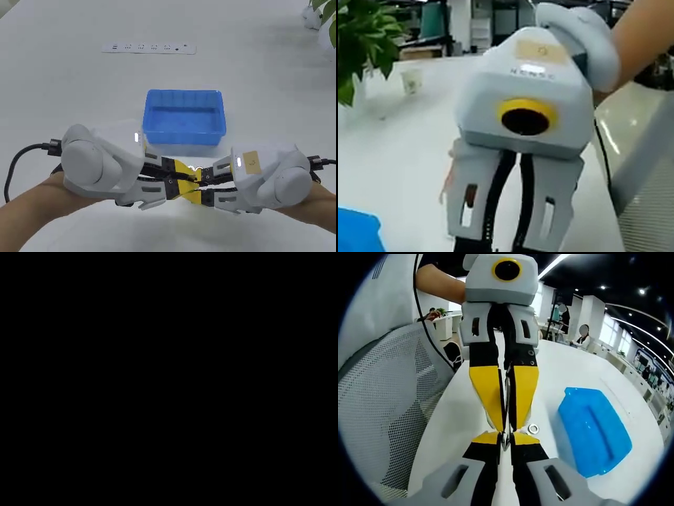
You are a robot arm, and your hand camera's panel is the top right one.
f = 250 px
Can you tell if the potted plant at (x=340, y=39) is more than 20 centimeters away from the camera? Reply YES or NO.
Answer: YES
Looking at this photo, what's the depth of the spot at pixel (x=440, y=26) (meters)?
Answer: about 1.652 meters
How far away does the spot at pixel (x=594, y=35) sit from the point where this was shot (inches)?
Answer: about 4.6 inches
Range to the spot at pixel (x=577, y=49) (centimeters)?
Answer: about 12.1 centimeters
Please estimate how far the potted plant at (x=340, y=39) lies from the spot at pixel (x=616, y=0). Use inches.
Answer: about 252.8 inches
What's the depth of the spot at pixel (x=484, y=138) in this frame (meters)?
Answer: about 0.141 meters
